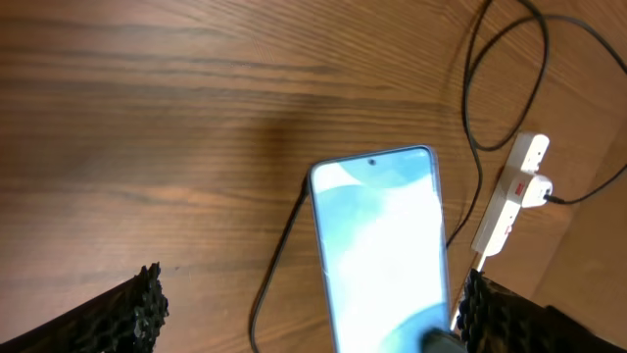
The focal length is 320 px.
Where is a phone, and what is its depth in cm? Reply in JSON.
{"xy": [375, 189], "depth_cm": 18.2}
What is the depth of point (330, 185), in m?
0.182
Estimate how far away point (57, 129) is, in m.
0.196
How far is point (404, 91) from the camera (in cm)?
33.0
